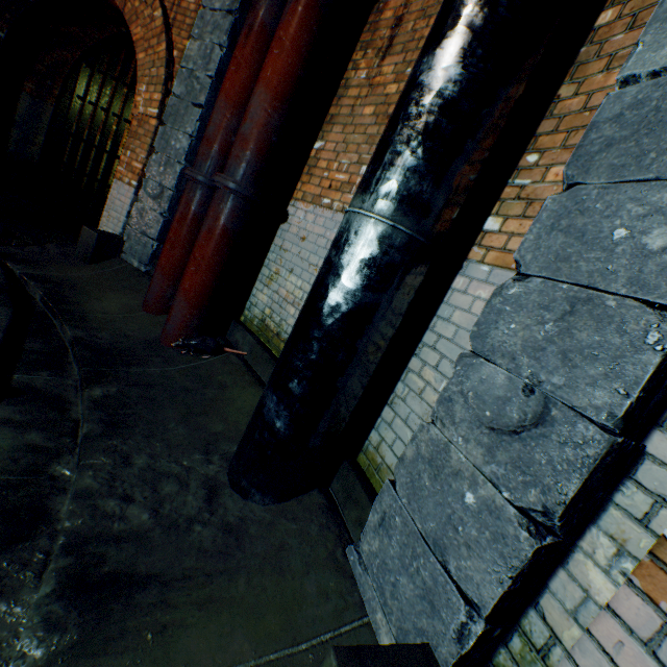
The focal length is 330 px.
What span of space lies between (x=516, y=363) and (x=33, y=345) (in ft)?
12.3

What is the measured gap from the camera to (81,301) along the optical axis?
3877 millimetres

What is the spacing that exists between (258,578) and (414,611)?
2.54ft

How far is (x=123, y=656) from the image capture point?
1.27 m

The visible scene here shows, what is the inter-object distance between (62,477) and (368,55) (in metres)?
4.28

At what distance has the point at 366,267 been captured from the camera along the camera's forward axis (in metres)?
1.77

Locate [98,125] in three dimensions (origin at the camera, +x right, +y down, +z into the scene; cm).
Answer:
(-570, -504, 809)

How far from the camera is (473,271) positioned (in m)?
1.89

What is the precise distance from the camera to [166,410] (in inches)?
106

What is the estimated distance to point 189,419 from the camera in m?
2.68

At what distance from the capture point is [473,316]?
5.88 feet

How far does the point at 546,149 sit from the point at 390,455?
1870mm

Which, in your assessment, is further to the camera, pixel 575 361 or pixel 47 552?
pixel 47 552

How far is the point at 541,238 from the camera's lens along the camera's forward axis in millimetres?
1380

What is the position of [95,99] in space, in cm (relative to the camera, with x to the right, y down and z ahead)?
(-574, -564, 804)

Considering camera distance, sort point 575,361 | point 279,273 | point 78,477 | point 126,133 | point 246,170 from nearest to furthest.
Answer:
point 575,361 → point 78,477 → point 246,170 → point 279,273 → point 126,133

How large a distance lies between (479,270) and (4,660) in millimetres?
2613

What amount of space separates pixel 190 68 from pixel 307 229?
3.23m

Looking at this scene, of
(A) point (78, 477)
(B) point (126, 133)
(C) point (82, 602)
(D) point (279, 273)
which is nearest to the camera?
(C) point (82, 602)

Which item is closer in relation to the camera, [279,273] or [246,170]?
[246,170]

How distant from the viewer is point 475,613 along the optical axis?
1148 mm

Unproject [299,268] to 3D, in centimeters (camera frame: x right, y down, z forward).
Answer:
(-35, -67, 343)

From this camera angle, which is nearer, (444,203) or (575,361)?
(575,361)
